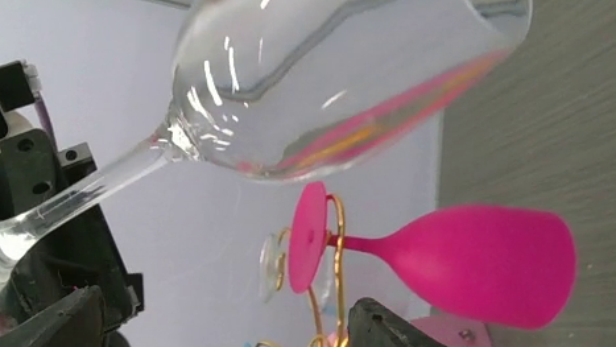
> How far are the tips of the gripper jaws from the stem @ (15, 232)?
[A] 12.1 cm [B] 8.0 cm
B
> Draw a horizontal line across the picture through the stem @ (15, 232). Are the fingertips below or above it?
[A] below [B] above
A
